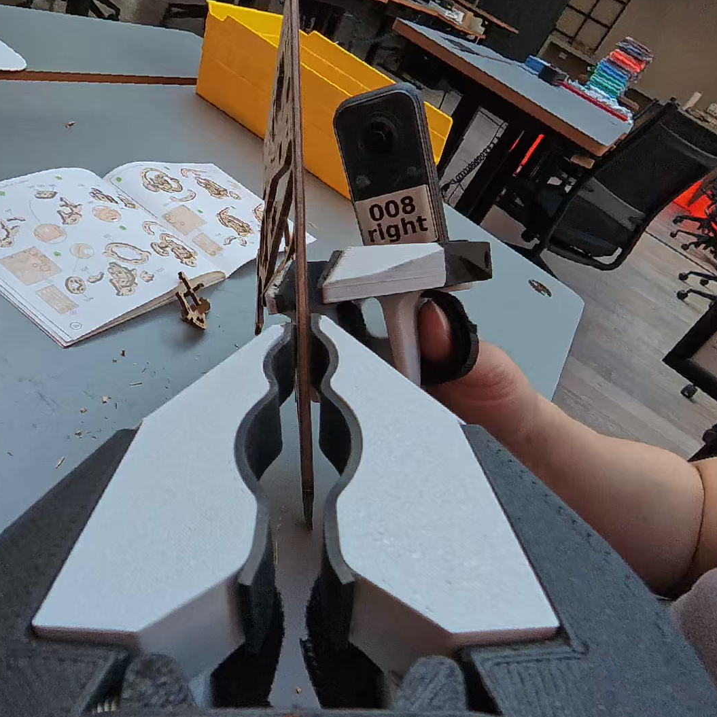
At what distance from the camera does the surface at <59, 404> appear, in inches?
10.6 in, roughly.
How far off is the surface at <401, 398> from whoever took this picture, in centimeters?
It's roughly 10.4 cm from the lens.
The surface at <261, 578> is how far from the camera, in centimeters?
7.3 cm from the camera.
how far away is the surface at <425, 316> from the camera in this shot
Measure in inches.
Approximately 8.4 in.
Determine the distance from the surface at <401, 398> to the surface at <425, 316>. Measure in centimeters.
It comes to 11.3 cm.
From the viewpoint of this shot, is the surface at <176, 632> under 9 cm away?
Yes
